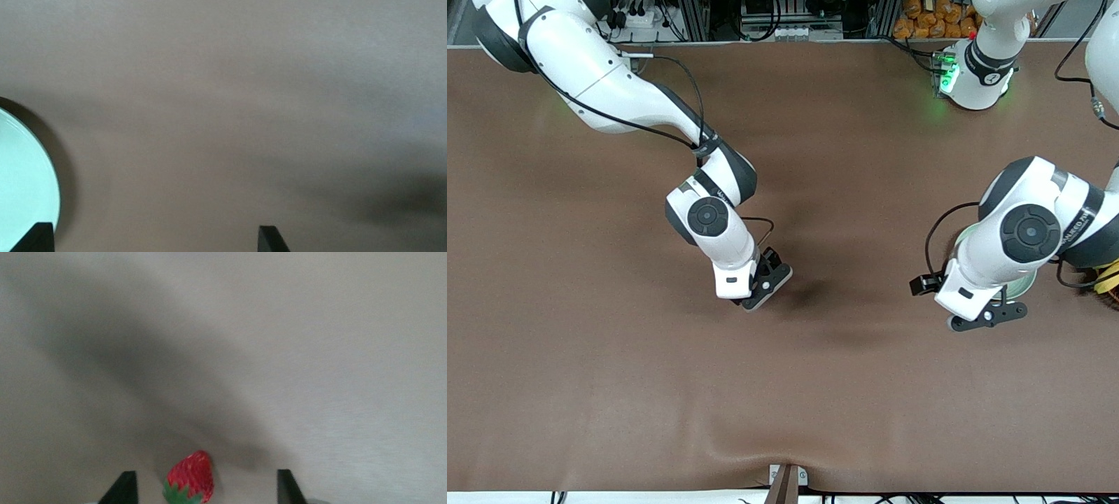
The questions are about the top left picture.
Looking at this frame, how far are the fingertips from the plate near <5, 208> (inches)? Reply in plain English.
The plate near <5, 208> is located 10.7 in from the end effector's fingertips.

